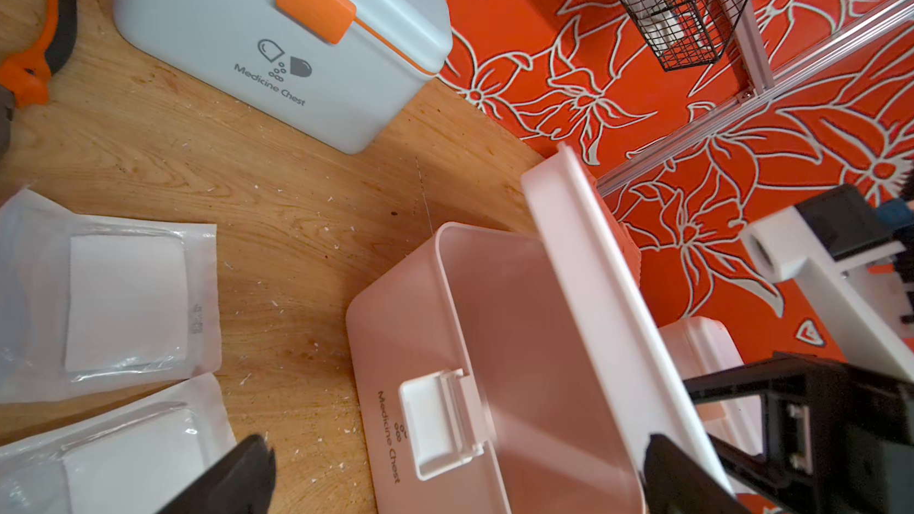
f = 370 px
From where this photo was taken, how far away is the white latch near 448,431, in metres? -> 0.194 m
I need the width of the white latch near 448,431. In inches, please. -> 1.6 in
